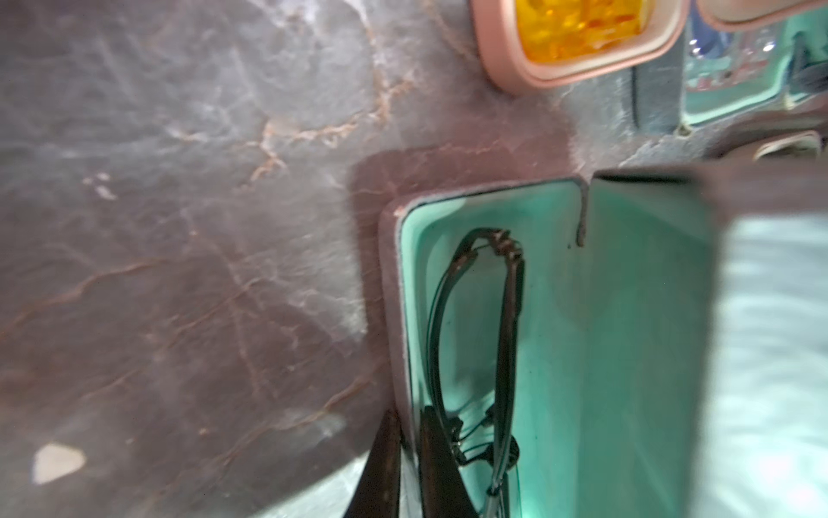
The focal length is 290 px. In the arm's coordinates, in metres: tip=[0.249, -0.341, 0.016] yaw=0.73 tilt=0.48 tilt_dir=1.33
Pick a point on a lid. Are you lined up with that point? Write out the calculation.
Lid: at (751, 18)
Where the gripper would land: (411, 421)
Error right in the image ≈ 0.093 m
Error up in the image ≈ 0.113 m
Image right, in the arm's axes = (cos(yaw), sin(yaw)) = (cos(0.73), sin(0.73)) = (0.745, 0.667)
Image up, in the arm's axes = (-sin(yaw), cos(yaw)) = (-0.667, 0.745)
Move = error right * image right + error up * image up = 0.093 * (0.745, 0.667) + 0.113 * (-0.667, 0.745) = (-0.006, 0.146) m
New position = tip + move = (0.249, -0.341) + (-0.006, 0.146) = (0.243, -0.195) m
Distance to move = sqrt((-0.006)^2 + 0.146^2) = 0.146 m
Lined up (within 0.02 m)? 0.146 >= 0.02, so no
